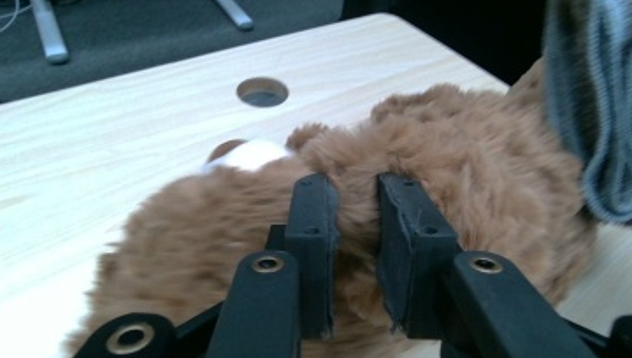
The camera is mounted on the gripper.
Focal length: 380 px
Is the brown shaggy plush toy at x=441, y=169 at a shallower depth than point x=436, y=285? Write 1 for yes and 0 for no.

0

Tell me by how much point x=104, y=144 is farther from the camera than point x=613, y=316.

2.3 in

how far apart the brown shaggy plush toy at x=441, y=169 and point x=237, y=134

9.5 in

